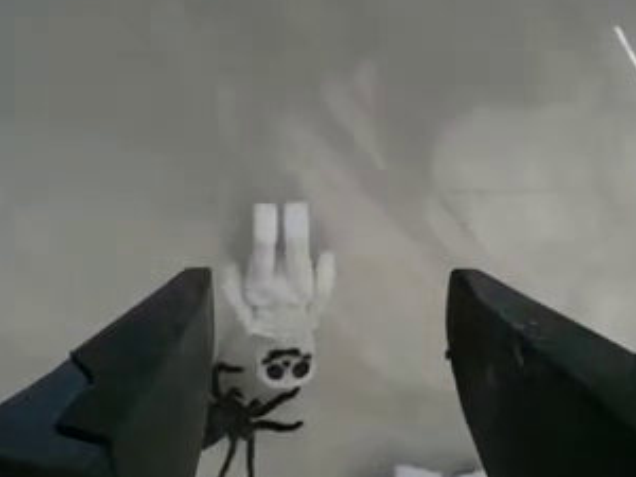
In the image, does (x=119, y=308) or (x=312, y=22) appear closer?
(x=312, y=22)

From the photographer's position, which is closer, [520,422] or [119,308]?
[520,422]

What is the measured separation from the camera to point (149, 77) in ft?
0.34

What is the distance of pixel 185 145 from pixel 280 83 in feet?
0.06

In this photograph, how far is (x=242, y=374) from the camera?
13.6 cm

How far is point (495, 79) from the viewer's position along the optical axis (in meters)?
0.11

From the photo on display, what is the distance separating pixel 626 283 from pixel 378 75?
0.211 feet

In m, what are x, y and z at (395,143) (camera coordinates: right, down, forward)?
(0.012, -0.016, 0.112)

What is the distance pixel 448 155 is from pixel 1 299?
0.276 ft

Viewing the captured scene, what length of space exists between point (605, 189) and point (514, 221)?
0.053 ft

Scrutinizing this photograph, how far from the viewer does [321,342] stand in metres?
0.14

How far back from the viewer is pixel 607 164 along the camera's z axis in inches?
4.63

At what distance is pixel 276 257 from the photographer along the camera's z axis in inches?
4.85

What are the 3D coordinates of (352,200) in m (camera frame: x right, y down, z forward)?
(0.006, -0.007, 0.118)

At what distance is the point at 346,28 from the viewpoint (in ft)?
0.33

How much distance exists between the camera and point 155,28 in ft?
0.33

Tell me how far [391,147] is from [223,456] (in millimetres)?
79

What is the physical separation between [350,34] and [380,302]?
0.05 meters

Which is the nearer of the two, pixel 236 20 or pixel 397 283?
pixel 236 20

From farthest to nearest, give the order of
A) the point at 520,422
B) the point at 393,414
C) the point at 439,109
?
the point at 393,414, the point at 439,109, the point at 520,422

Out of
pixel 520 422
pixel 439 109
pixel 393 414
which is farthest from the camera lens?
pixel 393 414

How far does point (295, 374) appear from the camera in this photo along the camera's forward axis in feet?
0.42

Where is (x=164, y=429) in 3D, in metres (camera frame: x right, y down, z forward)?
(-0.017, 0.020, 0.074)
